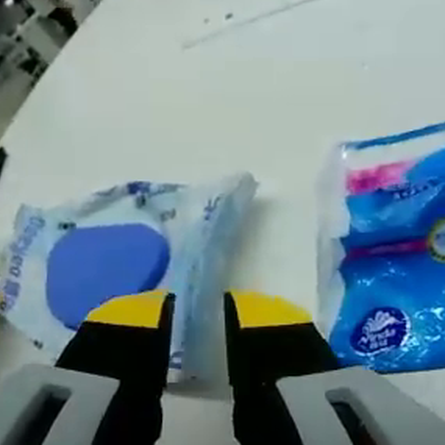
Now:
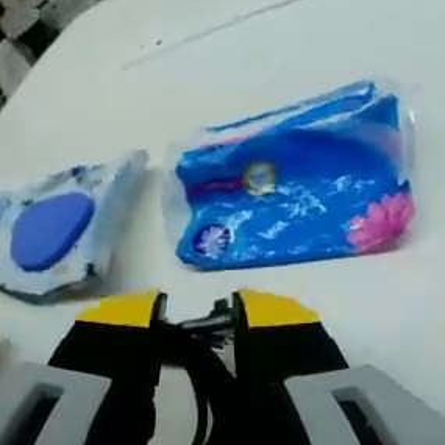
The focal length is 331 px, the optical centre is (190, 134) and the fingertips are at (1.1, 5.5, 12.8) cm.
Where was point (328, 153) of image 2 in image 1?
out of view
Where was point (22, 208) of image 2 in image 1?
[60, 233]
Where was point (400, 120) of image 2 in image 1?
out of view
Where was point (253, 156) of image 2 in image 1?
out of view
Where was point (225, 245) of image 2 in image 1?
[397, 340]
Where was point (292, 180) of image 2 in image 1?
out of view
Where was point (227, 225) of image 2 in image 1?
[401, 310]
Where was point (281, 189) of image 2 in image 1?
out of view
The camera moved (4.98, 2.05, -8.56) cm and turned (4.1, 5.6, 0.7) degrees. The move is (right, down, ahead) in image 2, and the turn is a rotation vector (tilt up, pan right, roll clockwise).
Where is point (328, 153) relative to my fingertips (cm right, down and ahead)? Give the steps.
In image 1: out of view, so can't triangulate
Estimated depth ≈ 16.7 cm
Right of the camera ≈ 7.4 cm
Down from the camera ≈ 1.0 cm
Offset = (right, down, depth) - fingertips = (7.4, 1.0, 16.7) - (1.1, 5.5, 12.8) = (6.3, -4.5, 3.9) cm
Between the fingers? no
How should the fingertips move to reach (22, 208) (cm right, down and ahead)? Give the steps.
In image 1: (60, 233)
Lens distortion: large, but it mostly cancels out here
Without the rotation = (60, 233) rotated by (-4.1, -5.6, -0.7) degrees = (19, 267)
Shift in y = 267 - 208 = 59 px
Pixels from centre = 267 - 134 = 133 px
Depth = (focal length × move down - pixels from centre × move ahead) / shift = (331 × 2.05 - 133 × (-8.56)) / 59 = (678.55 - (-1138.48)) / 59 = 1817.03 / 59 = 30.8 cm
Right of the camera ≈ -17.5 cm
Down from the camera ≈ 7.7 cm
Offset = (right, down, depth) - fingertips = (-17.5, 7.7, 30.8) - (1.1, 5.5, 12.8) = (-18.6, 2.2, 18.0) cm
Between the fingers? no
